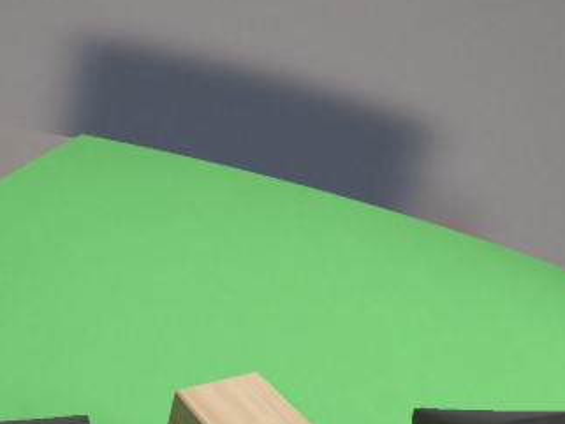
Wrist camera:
> Give me the depth of the surface at (x=530, y=312). Report lengths in centimetres. Roughly is fine. Reply in plain English.
Roughly 48 centimeters.
> Does the surface at (x=62, y=324) fall at a range of less than 40 centimeters from the camera? Yes or no?
Yes.
> Work out how far the surface at (x=46, y=227) is from the surface at (x=418, y=224). Report lengths in centimetres. Roughly is fine. Reply in plain English.
I get 49 centimeters.
> does the camera sit more than 200 centimeters from the surface at (x=418, y=224)
Yes or no?
No.
> Farther one, the surface at (x=263, y=241) or the surface at (x=430, y=343)? Reply in plain English.
The surface at (x=263, y=241) is farther.
